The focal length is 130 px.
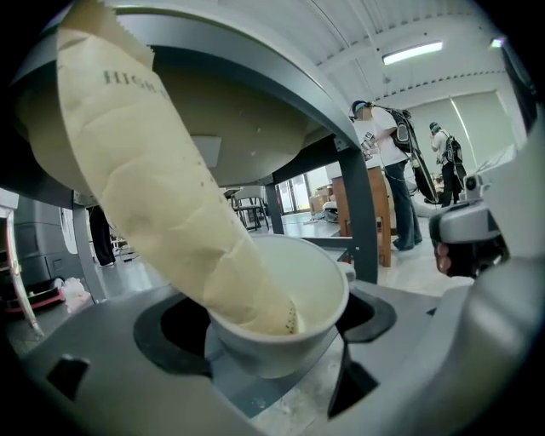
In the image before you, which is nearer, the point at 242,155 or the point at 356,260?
the point at 242,155

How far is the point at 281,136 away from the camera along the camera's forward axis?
0.189 meters

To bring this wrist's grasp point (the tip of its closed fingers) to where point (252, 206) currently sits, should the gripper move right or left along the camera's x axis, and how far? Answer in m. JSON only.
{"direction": "left", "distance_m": 0.305}

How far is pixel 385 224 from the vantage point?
76.5 centimetres

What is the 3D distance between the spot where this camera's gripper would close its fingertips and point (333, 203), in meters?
1.636

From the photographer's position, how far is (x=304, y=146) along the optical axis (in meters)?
0.359

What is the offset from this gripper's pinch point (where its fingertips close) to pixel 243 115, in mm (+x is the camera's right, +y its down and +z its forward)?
(-42, -174, 14)

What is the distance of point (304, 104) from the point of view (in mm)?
107

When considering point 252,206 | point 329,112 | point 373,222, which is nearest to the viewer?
point 329,112

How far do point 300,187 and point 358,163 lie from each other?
4.917 m

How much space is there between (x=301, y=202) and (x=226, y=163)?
5.023 m

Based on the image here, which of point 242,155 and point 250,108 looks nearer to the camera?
point 250,108

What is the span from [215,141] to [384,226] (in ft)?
3.665

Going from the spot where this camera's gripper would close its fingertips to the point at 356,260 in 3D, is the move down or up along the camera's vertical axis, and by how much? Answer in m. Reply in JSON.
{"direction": "down", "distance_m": 0.061}

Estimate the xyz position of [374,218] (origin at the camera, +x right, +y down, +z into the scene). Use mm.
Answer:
(243, 0, 259)

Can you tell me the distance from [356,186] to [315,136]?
0.175m

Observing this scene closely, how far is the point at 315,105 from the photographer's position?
116 millimetres

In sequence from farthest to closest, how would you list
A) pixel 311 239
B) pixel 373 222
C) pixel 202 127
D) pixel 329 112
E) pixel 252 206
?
1. pixel 252 206
2. pixel 311 239
3. pixel 373 222
4. pixel 329 112
5. pixel 202 127

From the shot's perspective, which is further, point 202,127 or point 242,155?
point 242,155

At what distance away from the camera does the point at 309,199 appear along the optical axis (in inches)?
142.70

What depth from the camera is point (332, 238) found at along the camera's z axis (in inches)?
14.17

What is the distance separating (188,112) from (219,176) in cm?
14.0

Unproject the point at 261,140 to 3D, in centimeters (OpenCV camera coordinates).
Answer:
(-1.5, -11.7, 17.4)

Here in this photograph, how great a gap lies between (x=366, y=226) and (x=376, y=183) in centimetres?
73.5

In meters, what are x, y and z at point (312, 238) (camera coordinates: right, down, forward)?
(0.136, 0.069, 0.413)

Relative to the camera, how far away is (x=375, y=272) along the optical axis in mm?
267

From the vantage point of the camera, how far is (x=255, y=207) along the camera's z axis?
1.934 m
